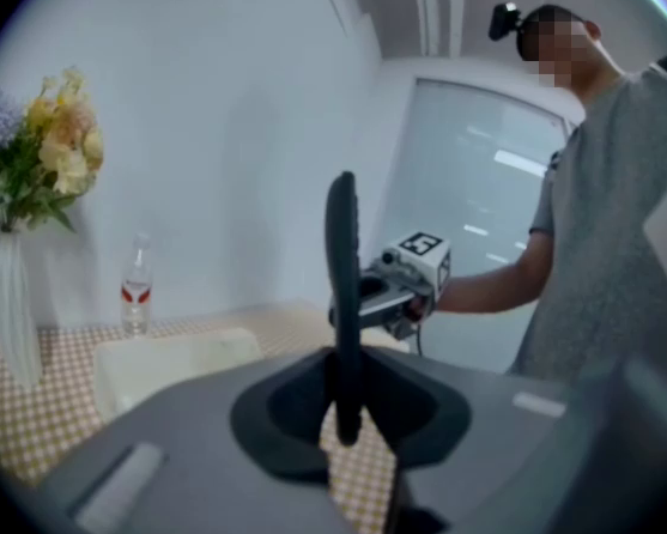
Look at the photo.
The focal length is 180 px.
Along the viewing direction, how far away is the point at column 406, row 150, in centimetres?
Roughly 82.2 cm from the viewpoint.
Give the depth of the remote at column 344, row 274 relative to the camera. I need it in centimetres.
About 9.4 cm.
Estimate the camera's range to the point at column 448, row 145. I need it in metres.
I'd estimate 0.742 m.
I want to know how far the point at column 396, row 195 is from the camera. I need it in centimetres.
83.4 cm or so.
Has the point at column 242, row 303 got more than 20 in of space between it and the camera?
Yes
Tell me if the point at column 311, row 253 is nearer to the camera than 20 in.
No
